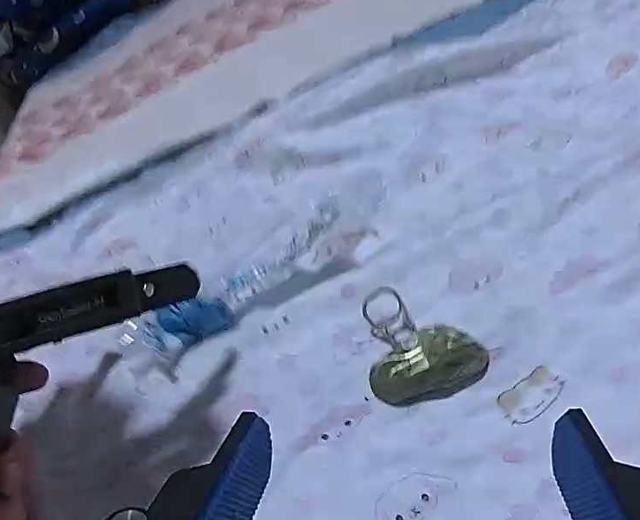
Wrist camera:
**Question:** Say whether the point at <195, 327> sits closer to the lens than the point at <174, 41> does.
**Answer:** yes

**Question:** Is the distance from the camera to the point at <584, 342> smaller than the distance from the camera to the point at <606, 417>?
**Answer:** no

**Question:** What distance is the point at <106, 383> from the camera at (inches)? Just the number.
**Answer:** 12

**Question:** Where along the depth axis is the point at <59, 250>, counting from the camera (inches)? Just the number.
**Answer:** 18

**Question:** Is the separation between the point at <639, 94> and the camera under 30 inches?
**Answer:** yes

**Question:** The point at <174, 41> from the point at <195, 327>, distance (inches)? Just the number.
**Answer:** 32

